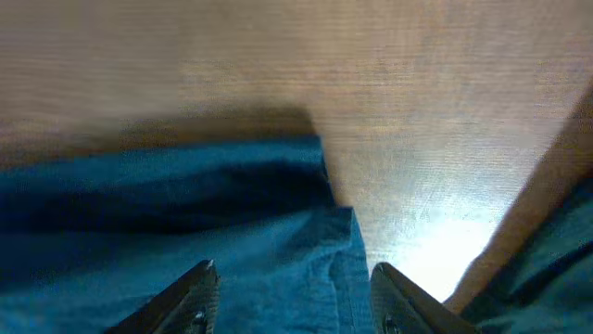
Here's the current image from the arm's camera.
What's the range from the camera to the navy cloth near (114, 219)?
~19.5 cm.
Tell me whether the navy cloth near (114, 219) sits left of the fingers.
Yep.
